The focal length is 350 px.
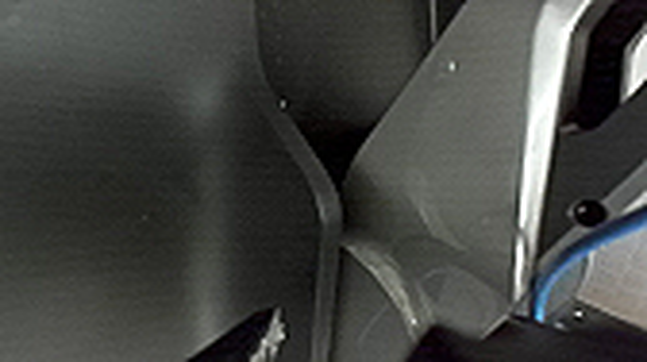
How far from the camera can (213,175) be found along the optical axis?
13.4 centimetres

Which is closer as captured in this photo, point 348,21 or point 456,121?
point 456,121

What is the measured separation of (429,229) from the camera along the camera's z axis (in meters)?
0.122

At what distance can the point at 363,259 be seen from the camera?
136mm

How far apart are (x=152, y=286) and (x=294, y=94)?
124 millimetres

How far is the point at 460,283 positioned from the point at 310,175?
6.4cm

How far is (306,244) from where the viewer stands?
132mm

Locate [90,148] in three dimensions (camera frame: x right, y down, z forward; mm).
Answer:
(-74, -14, 111)

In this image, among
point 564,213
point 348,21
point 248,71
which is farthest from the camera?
point 348,21

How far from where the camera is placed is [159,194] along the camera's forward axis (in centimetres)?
12.7

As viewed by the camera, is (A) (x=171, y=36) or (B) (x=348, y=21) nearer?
(A) (x=171, y=36)

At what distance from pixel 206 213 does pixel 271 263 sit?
0.033 meters

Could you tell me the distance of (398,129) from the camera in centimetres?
12.6

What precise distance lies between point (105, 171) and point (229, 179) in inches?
1.63

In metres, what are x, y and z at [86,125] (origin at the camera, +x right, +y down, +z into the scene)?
(-0.074, -0.021, 0.109)

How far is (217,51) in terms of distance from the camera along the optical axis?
130mm

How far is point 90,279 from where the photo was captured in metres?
0.118

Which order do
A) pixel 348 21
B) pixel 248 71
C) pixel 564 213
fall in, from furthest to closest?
pixel 348 21, pixel 248 71, pixel 564 213

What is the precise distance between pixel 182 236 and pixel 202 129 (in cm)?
4.2

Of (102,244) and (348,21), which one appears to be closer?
(102,244)

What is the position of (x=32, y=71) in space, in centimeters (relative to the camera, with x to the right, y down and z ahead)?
(-8.2, -3.4, 9.8)

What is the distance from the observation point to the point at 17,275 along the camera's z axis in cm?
10.5

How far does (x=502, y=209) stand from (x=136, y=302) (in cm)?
13.3
